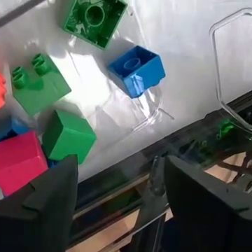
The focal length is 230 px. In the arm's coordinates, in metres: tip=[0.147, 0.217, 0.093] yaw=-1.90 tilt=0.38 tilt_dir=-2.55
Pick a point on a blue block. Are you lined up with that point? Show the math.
Blue block: pixel (136, 70)
Spot straight below the gripper: (77, 83)
Gap right in the picture ≈ 0.041 m
Gap up in the picture ≈ 0.016 m
Picture right, in the arm's axes = (cos(yaw), sin(yaw)) = (cos(-1.90), sin(-1.90)) = (-0.323, -0.946)
Picture up, in the arm's axes = (-sin(yaw), cos(yaw)) = (0.946, -0.323)
Move = gap right × picture right + gap up × picture up = 0.041 × (-0.323, -0.946) + 0.016 × (0.946, -0.323) = (0.002, -0.044) m
Goal = tip + move = (0.147, 0.217) + (0.002, -0.044) = (0.149, 0.173) m
Length of the move = √(0.002² + (-0.044)²) = 0.044 m
Lined up (within 0.02 m)? 0.044 ≥ 0.02, so no
